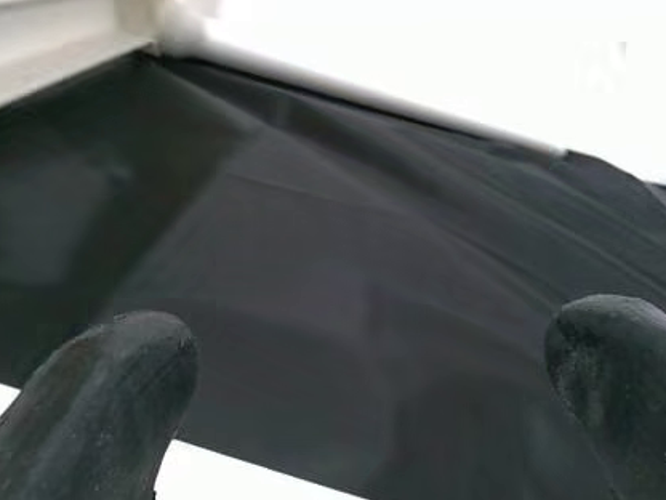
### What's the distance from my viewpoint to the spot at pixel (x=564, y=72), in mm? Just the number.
551

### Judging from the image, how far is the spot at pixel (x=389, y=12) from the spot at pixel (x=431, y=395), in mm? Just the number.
414

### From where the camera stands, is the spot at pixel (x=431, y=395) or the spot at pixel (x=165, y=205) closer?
spot at pixel (x=431, y=395)

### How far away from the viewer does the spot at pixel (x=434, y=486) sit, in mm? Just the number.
182

